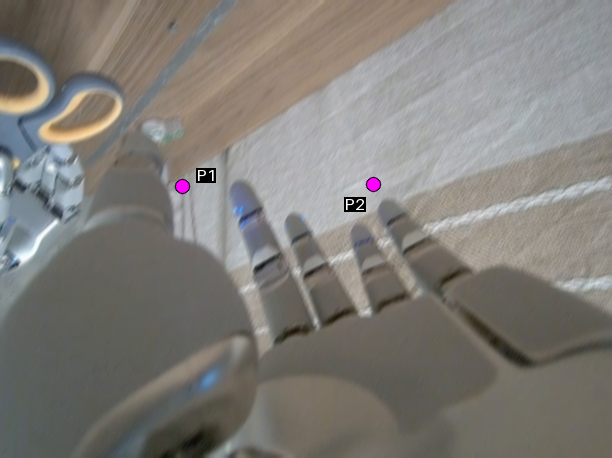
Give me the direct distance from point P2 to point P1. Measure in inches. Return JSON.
{"result_in": 23.8}
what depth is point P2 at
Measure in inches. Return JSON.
{"result_in": 21.3}
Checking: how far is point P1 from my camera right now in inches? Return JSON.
{"result_in": 35.3}
